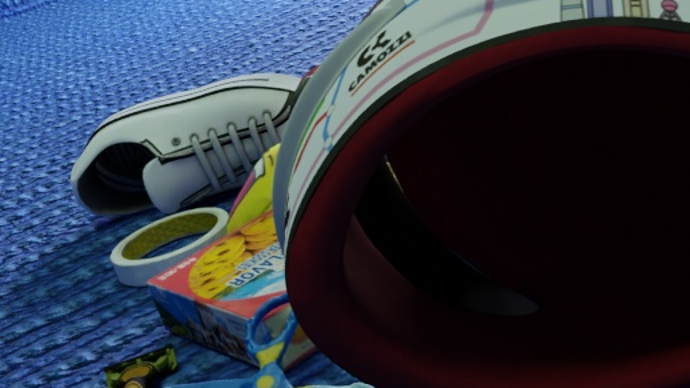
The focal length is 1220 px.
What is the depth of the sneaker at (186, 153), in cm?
102.7
